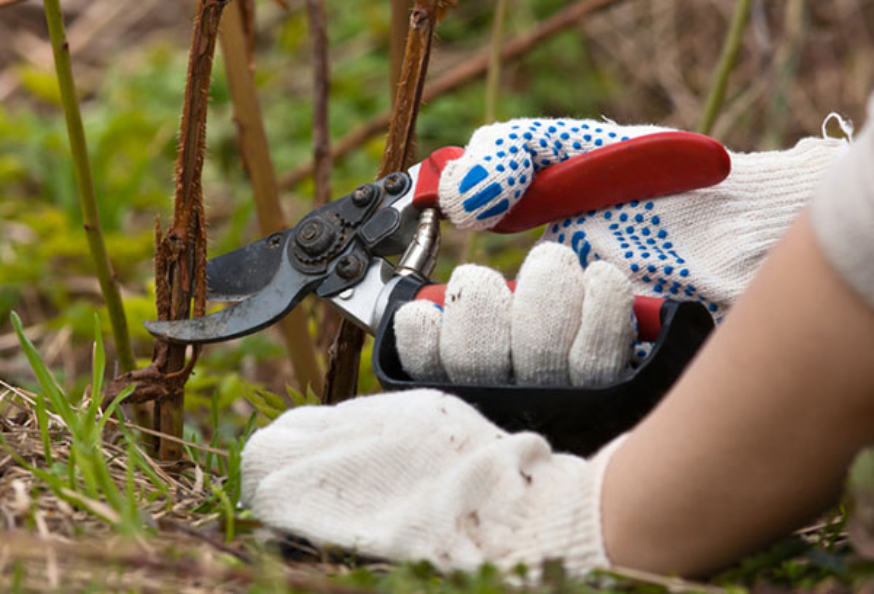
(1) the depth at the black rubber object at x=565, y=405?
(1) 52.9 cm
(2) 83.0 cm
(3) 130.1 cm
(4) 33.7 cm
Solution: (1)
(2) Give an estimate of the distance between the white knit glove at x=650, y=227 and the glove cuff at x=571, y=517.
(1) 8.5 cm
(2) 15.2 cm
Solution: (2)
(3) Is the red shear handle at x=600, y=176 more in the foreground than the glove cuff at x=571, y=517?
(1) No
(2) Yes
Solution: (1)
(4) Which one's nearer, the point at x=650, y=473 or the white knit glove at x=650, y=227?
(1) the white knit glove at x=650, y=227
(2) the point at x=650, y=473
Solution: (2)
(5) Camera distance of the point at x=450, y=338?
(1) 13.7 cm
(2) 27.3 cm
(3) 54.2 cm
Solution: (3)
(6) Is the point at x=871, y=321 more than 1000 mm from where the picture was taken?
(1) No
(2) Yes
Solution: (1)
